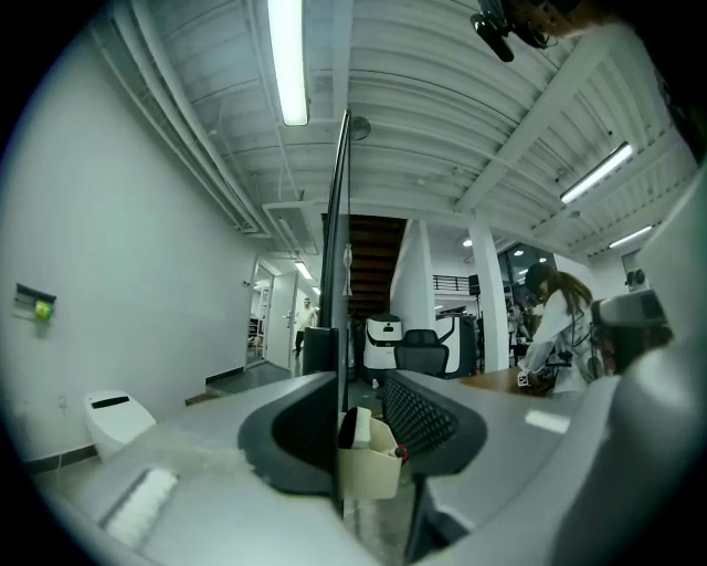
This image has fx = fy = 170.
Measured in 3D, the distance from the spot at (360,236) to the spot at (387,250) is 54cm.
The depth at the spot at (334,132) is 119cm.
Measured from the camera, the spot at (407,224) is 235cm away.
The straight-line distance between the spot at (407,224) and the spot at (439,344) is 173cm.
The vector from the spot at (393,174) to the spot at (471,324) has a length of 221cm.
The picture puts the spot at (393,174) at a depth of 169cm.
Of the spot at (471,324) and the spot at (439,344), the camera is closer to the spot at (439,344).
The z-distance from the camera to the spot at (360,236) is 249cm.
